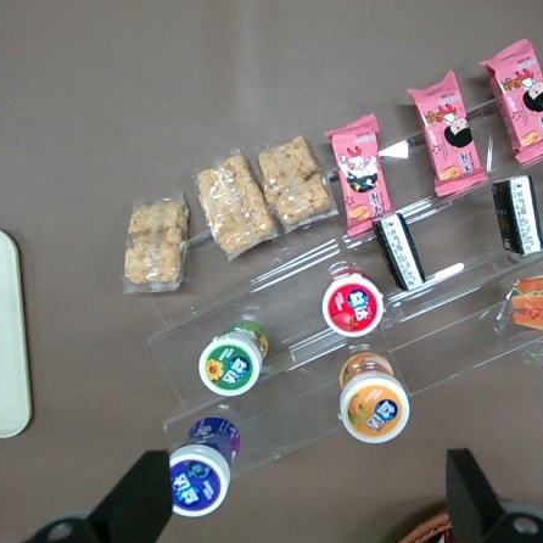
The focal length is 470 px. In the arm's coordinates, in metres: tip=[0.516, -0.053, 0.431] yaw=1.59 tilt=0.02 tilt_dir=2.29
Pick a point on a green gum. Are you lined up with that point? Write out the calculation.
Green gum: pixel (231, 362)
Spot straight below the gripper: (330, 316)
Gap right in the image ≈ -0.090 m
Gap up in the image ≈ -0.039 m
Image right, in the arm's axes = (cos(yaw), sin(yaw)) = (cos(1.59), sin(1.59)) = (-0.019, 1.000)
Image up, in the arm's axes = (-sin(yaw), cos(yaw)) = (-1.000, -0.019)
Move = gap right × image right + gap up × image up = -0.090 × (-0.019, 1.000) + (-0.039) × (-1.000, -0.019) = (0.041, -0.089) m
Target = tip + move = (0.516, -0.053) + (0.041, -0.089) = (0.557, -0.142) m
Distance to move = √(0.041² + (-0.089)²) = 0.098 m
Lined up (within 0.02 m)? 0.098 ≥ 0.02, so no
